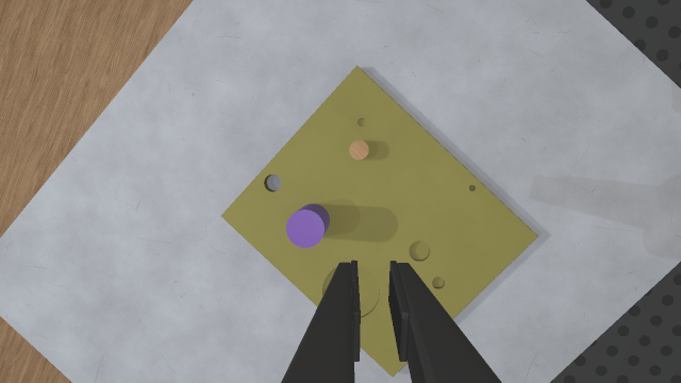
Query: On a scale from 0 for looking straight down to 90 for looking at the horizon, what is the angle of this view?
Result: 6 deg
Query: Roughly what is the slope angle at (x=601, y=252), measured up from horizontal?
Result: 0 deg
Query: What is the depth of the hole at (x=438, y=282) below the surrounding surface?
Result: 0.4 cm
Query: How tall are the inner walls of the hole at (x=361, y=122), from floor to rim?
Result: 0.3 cm
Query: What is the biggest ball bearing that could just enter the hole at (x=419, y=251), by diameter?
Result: 1.7 cm
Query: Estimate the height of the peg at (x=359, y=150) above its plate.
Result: 1.2 cm
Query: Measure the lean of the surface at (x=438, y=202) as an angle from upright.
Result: 90 deg
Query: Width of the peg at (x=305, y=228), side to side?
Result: 2.8 cm
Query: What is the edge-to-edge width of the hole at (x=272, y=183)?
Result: 1.4 cm
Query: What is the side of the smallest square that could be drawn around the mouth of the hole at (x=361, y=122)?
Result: 0.7 cm
